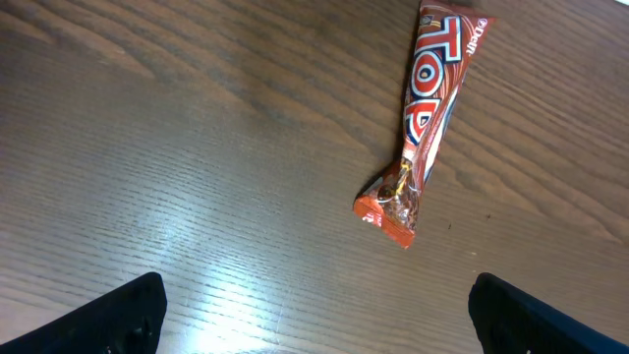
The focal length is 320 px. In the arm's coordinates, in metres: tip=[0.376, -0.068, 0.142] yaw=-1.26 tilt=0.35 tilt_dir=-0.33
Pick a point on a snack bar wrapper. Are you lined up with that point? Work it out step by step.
Snack bar wrapper: pixel (453, 29)
Where the gripper would land: (272, 187)
Gap right in the picture ~ 0.119 m
Gap up in the picture ~ 0.112 m
Picture right, in the arm's axes = (cos(yaw), sin(yaw)) = (cos(-1.26), sin(-1.26)) = (0.306, -0.952)
Picture up, in the arm's axes = (-sin(yaw), cos(yaw)) = (0.952, 0.306)
Move = gap right * picture right + gap up * picture up = 0.119 * (0.306, -0.952) + 0.112 * (0.952, 0.306) = (0.143, -0.079) m
Goal = tip + move = (0.376, -0.068) + (0.143, -0.079) = (0.519, -0.147) m
Distance to move = sqrt(0.143**2 + (-0.079)**2) = 0.163 m
Lined up (within 0.02 m)? 0.163 >= 0.02, so no
